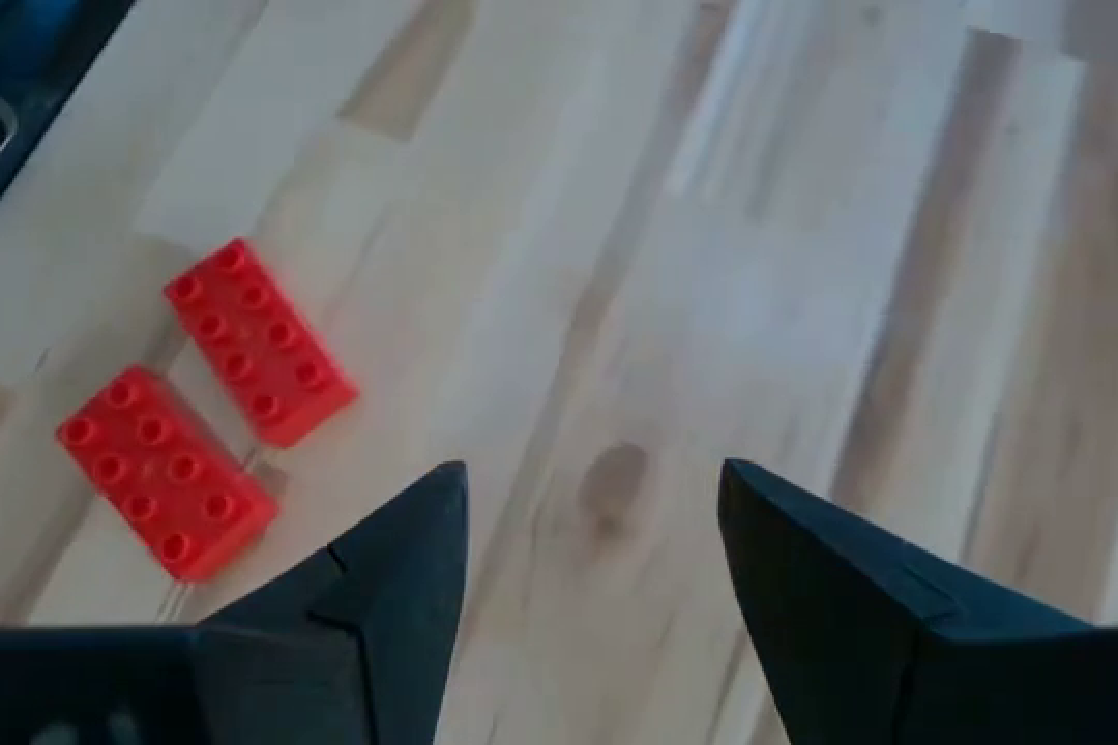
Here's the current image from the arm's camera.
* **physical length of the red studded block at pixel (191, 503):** 7 centimeters
